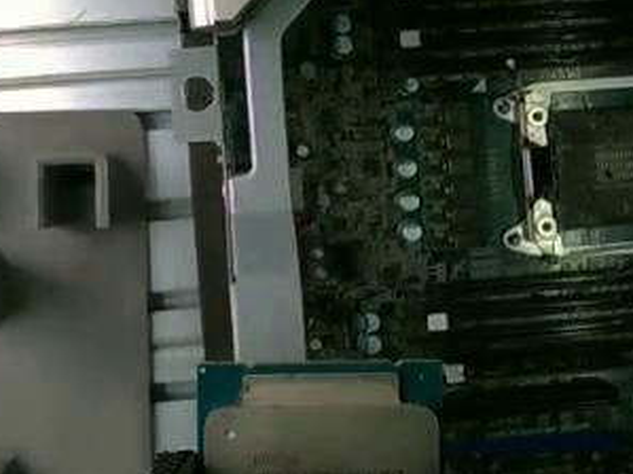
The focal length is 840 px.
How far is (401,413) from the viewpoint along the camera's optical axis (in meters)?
0.156

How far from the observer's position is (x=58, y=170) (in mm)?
330

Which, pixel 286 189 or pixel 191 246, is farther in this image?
pixel 191 246

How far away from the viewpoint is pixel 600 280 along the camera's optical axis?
14.40 inches

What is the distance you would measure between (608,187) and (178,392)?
0.205 metres

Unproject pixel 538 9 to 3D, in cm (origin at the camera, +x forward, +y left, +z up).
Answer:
(35.5, -9.4, 9.7)

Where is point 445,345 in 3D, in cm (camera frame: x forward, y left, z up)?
(35.8, -5.3, -4.5)

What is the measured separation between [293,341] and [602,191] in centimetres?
20.8

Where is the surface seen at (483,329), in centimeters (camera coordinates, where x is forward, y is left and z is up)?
(36.2, -7.0, -3.8)

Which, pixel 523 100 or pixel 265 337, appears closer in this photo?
pixel 265 337

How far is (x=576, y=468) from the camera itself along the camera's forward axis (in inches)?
13.32

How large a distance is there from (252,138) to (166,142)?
159 mm

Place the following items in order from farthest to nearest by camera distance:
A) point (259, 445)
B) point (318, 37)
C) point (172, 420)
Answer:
1. point (172, 420)
2. point (318, 37)
3. point (259, 445)

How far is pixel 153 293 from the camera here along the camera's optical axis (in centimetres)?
37.0

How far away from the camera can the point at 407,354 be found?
1.177ft

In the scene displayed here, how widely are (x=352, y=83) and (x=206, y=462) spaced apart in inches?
8.92

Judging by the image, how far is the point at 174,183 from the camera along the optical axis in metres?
0.366

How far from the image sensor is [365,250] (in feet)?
1.169

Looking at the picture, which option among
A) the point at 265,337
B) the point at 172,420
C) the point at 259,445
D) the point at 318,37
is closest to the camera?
the point at 259,445

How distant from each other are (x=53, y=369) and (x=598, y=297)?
0.766 ft

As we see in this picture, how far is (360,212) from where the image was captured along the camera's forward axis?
13.97 inches

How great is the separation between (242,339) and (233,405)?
0.160 feet

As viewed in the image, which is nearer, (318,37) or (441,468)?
(441,468)
